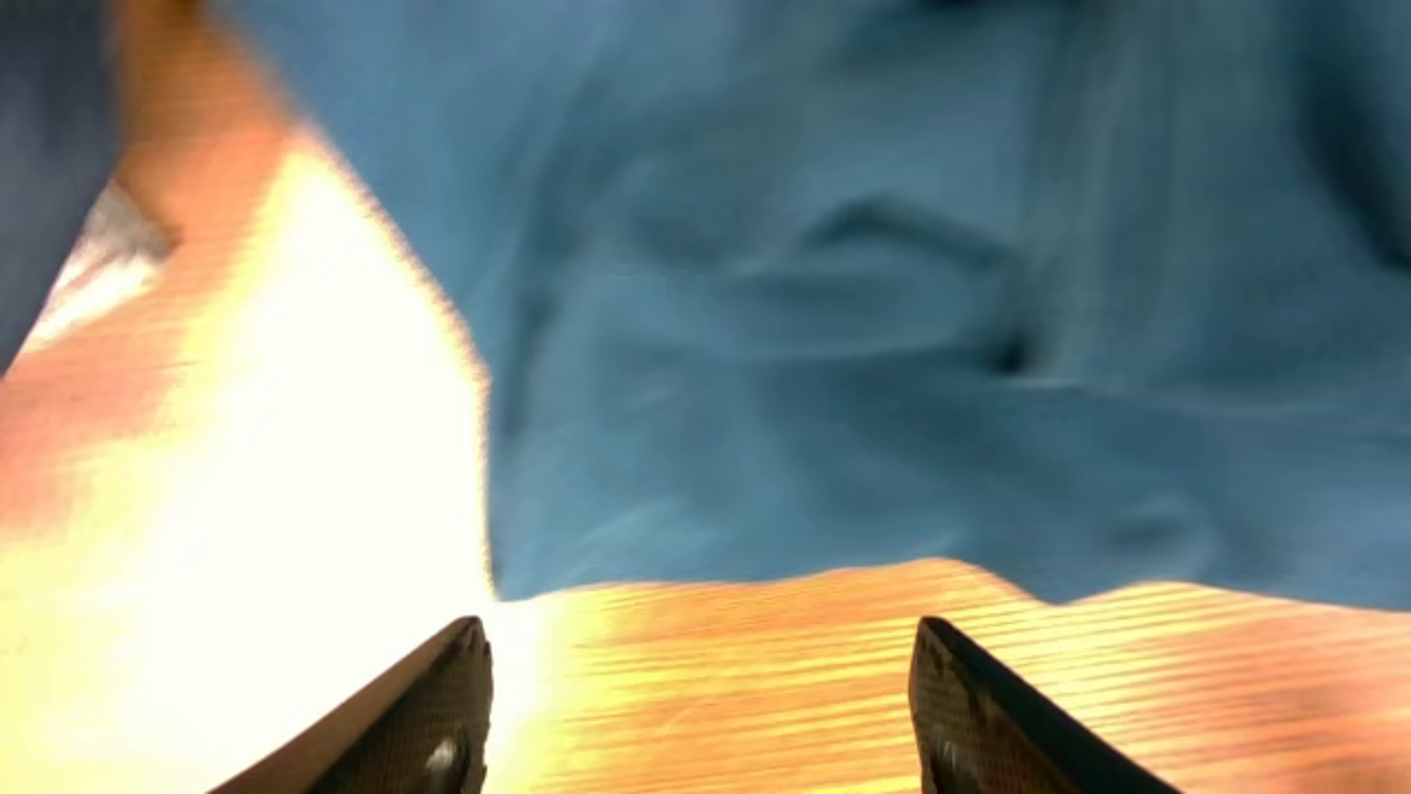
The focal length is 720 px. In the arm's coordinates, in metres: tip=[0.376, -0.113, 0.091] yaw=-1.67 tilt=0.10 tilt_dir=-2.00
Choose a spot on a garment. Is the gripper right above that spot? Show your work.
Garment: pixel (922, 274)
Spot straight below the gripper: (667, 341)
Error right in the picture ≈ 0.066 m
Error up in the picture ≈ 0.018 m
Picture right, in the arm's axes = (cos(yaw), sin(yaw)) = (cos(-1.67), sin(-1.67)) = (-0.099, -0.995)
Picture up, in the arm's axes = (-sin(yaw), cos(yaw)) = (0.995, -0.099)
Move = error right × picture right + error up × picture up = 0.066 × (-0.099, -0.995) + 0.018 × (0.995, -0.099) = (0.011, -0.067) m
New position = tip + move = (0.376, -0.113) + (0.011, -0.067) = (0.387, -0.180) m
Distance to move = √(0.011² + (-0.067)²) = 0.068 m
Lined up (within 0.02 m)? 0.068 ≥ 0.02, so no
